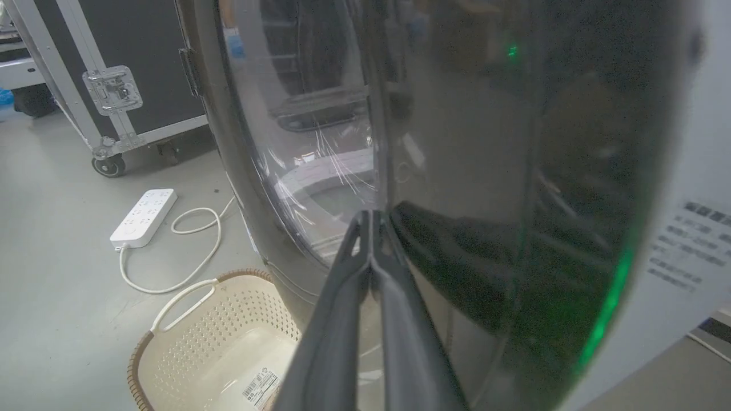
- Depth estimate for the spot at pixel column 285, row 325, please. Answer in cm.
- Its depth is about 54 cm.
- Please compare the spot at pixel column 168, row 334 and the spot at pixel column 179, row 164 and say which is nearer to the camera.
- The spot at pixel column 168, row 334 sits closer.
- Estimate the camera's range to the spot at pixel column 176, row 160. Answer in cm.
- Its depth is about 111 cm.
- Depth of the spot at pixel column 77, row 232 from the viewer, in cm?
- About 80 cm.
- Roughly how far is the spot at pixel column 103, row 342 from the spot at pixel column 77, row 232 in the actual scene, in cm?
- It's about 45 cm.
